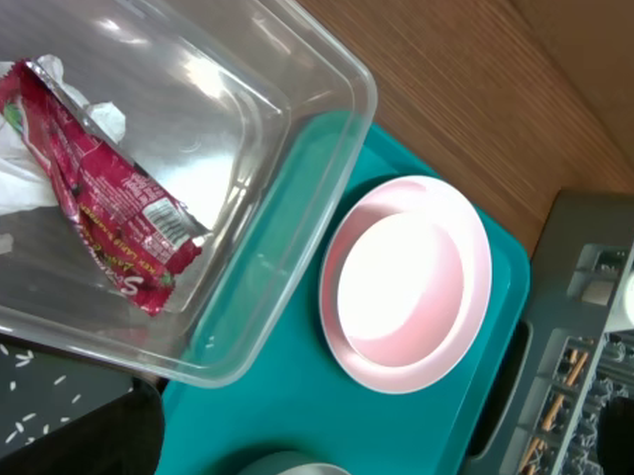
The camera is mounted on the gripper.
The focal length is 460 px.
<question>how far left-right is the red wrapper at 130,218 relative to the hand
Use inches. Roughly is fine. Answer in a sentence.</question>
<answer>The lateral move that lines the hand up with the red wrapper at 130,218 is 6 inches to the left.</answer>
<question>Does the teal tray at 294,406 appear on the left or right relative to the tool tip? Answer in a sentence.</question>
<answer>For alignment with the teal tray at 294,406, the direction of travel is left.</answer>
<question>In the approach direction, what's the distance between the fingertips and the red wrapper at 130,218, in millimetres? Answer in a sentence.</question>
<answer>The axial distance from the jaws to the red wrapper at 130,218 is 170 millimetres.</answer>
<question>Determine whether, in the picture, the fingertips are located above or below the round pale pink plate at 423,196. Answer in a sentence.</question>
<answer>The fingertips appear below the round pale pink plate at 423,196 in the picture.</answer>
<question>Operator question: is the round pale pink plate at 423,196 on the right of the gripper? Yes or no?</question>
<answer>yes</answer>
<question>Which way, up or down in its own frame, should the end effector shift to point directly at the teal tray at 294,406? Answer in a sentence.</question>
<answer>For pointing at the teal tray at 294,406, the required vertical shift in the gripper frame is down.</answer>
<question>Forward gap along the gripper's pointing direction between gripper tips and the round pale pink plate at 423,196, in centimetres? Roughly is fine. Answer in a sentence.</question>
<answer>The along-axis distance from the fingertips to the round pale pink plate at 423,196 works out to 30 centimetres.</answer>
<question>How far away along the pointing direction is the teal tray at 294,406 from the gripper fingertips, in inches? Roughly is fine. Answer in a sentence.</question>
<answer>Only counting the approach direction, the teal tray at 294,406 is forward of the fingertip plane by 8 inches.</answer>
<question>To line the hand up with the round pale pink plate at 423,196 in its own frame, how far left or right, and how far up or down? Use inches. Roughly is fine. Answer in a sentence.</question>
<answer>The sideways and vertical offset from the gripper's axis to the round pale pink plate at 423,196 is 1 inch to the right and 2 inches down.</answer>
